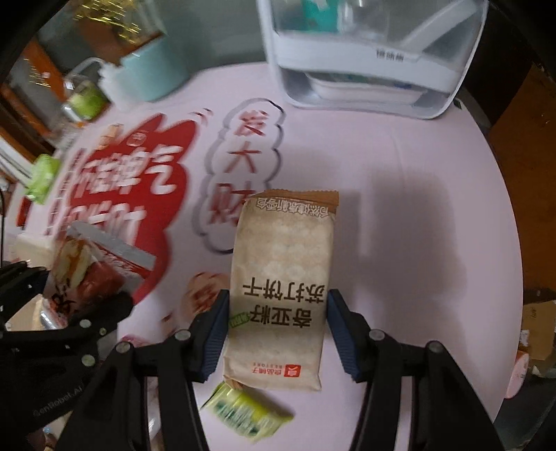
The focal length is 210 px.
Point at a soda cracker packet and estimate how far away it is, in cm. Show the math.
Location: (281, 288)
Endpoints: (230, 284), (327, 294)
Size in the image = sqrt((327 - 230)^2 + (294 - 284)^2) = 98 px
Physical size ≈ 5.3 cm
Distance from the camera = focal length * physical size / size in the image = 210 * 5.3 / 98 = 11.4 cm
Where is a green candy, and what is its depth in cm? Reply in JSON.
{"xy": [243, 413], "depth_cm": 12.8}
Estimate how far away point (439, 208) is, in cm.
18.2
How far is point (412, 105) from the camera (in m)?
0.21
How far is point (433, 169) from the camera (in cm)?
19.7
